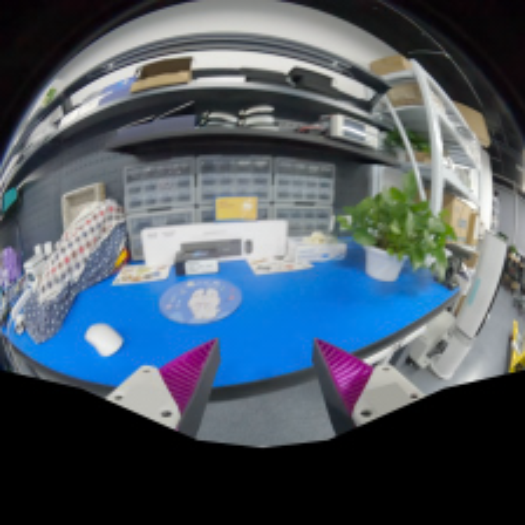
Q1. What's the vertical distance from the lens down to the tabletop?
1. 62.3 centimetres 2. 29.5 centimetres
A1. 2

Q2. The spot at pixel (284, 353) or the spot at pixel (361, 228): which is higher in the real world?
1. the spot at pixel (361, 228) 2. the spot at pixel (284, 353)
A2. 1

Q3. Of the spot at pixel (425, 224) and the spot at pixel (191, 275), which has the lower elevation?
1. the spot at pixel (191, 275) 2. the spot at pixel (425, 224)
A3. 1

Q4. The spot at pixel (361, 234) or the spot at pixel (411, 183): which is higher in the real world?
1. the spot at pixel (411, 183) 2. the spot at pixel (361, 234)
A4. 1

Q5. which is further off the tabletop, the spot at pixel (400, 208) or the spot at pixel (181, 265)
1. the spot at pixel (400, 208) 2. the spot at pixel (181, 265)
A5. 1

